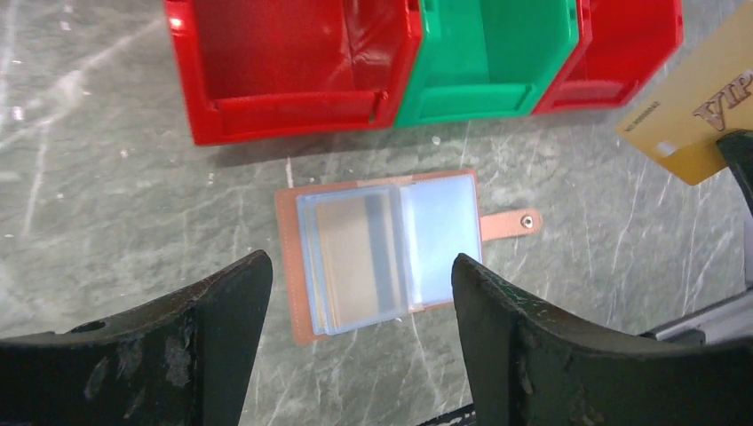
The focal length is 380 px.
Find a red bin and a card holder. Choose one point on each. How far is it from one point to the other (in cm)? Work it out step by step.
Red bin: pixel (294, 66), depth ≈ 25.0 cm
Card holder: pixel (375, 234), depth ≈ 27.3 cm
Gap across the image ≈ 12.4 cm
Depth gap = 27.3 − 25.0 = 2.3 cm
Straight-line distance = √(gap across the image² + depth gap²) = √(12.4² + 2.3²) = 12.6 cm
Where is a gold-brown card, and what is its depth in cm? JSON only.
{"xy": [696, 108], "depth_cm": 18.9}
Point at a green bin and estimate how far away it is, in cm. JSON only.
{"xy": [497, 44], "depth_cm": 30.0}
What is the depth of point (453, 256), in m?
0.289
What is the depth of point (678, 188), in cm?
44.2
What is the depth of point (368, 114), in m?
0.234
